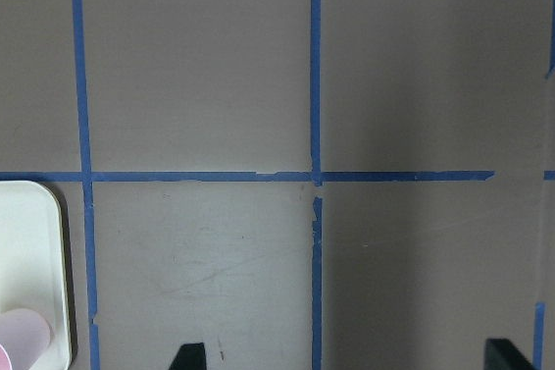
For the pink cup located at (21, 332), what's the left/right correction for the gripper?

294 millimetres left

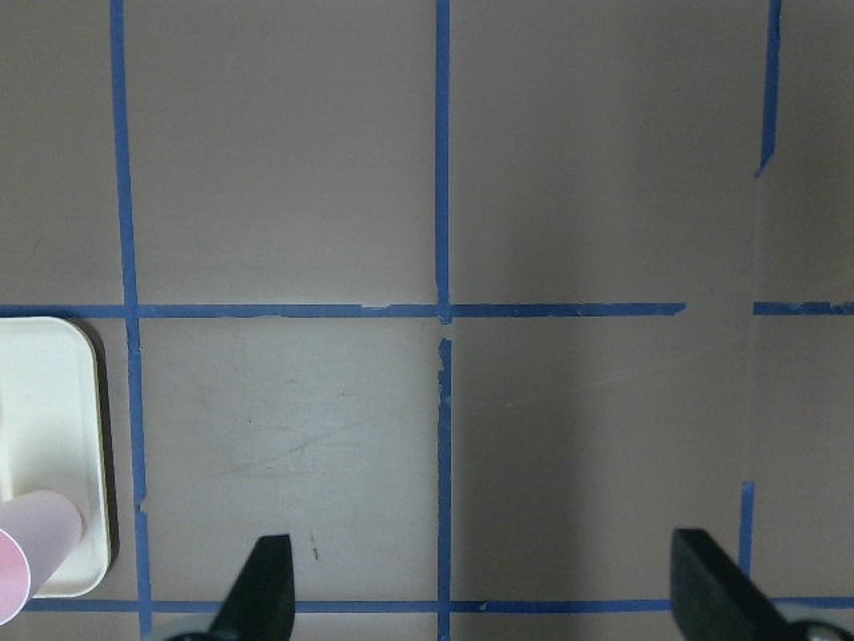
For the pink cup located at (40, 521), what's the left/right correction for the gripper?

294 millimetres left

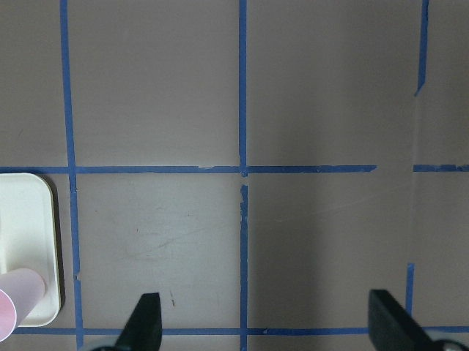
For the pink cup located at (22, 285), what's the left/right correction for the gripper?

293 millimetres left

